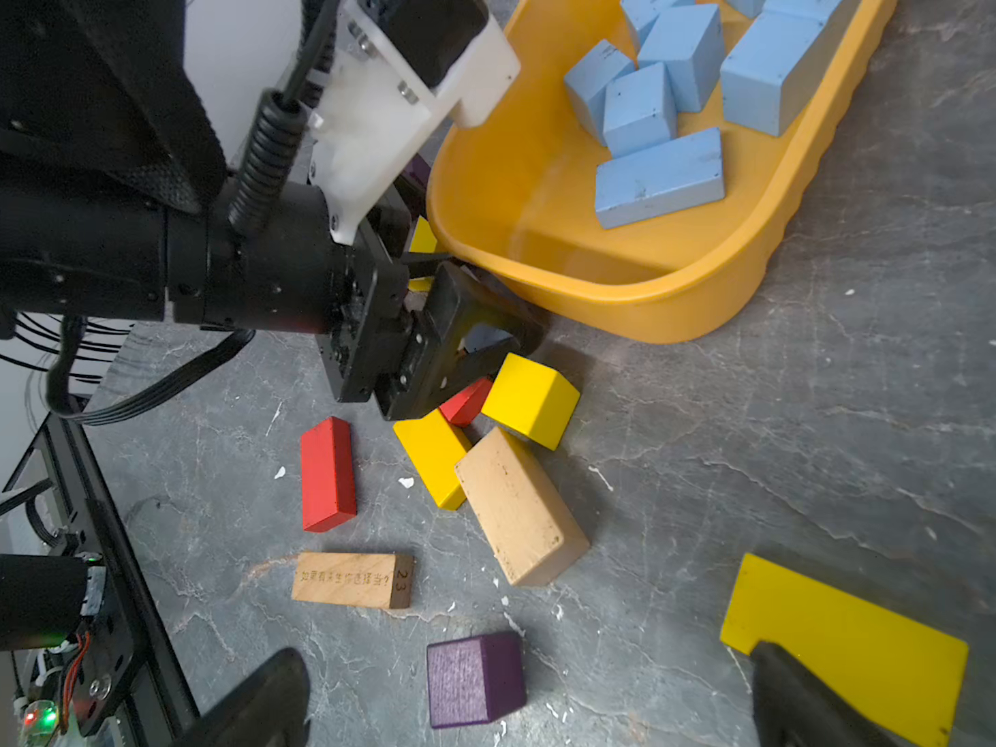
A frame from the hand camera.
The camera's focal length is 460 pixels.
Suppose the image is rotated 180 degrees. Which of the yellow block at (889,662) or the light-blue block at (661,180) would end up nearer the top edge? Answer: The yellow block.
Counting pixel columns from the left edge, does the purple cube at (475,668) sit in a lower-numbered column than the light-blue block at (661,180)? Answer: Yes.
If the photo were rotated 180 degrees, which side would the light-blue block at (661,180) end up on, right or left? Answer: Left.
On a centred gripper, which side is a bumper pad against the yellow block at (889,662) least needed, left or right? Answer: Left.
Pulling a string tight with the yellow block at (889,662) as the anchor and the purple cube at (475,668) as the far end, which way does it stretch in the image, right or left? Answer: Left.
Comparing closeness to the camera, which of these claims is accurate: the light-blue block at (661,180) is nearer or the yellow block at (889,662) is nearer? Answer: The yellow block is nearer.
